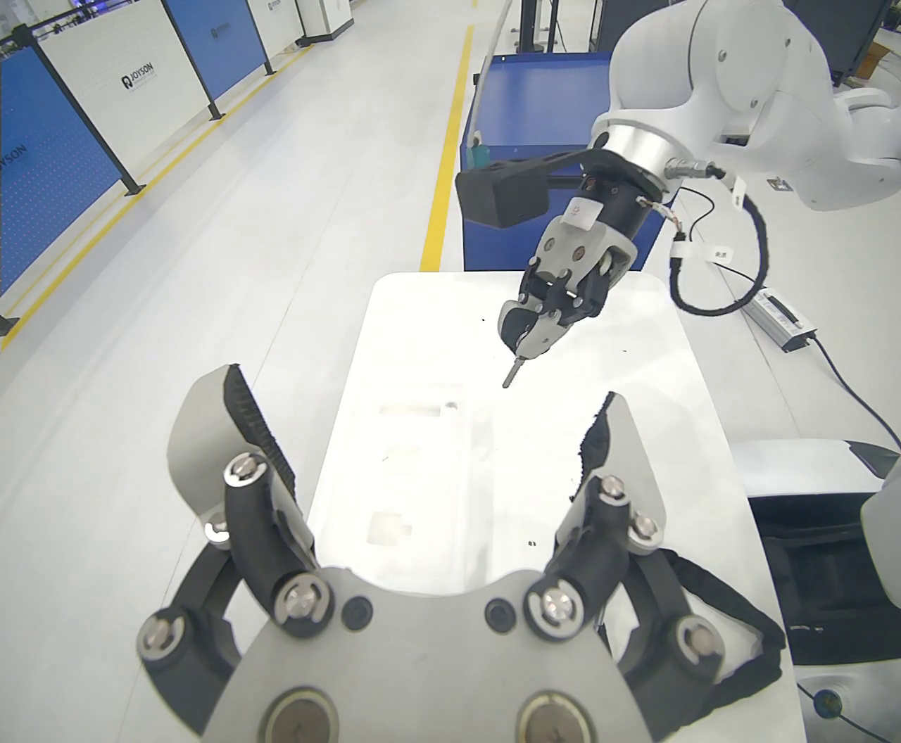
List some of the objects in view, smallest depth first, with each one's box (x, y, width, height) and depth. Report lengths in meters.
1. blue partition panel: [462, 53, 201, 218]; 0.713 m
2. white partition panel: [41, 0, 167, 169]; 2.336 m
3. blue partition panel: [168, 0, 98, 99]; 3.149 m

